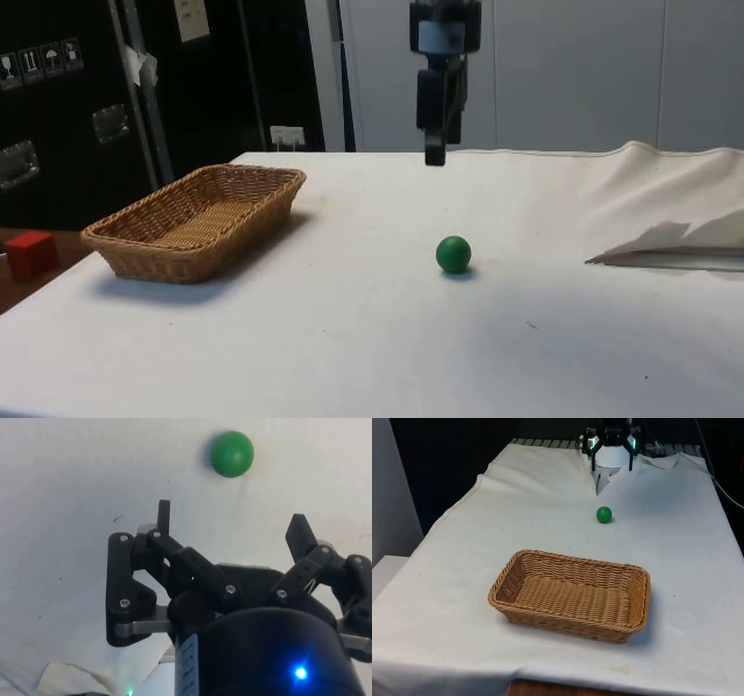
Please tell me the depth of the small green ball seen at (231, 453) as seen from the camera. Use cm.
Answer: The scene depth at the small green ball seen at (231, 453) is 33.3 centimetres.
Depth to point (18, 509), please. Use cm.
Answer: Relative to the camera, point (18, 509) sits at a depth of 42.2 centimetres.
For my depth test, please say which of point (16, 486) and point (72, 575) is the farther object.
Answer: Out of point (16, 486) and point (72, 575), the one further from the camera is point (72, 575).
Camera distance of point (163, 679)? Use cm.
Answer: Seen from the camera, point (163, 679) lies at a depth of 61.7 centimetres.
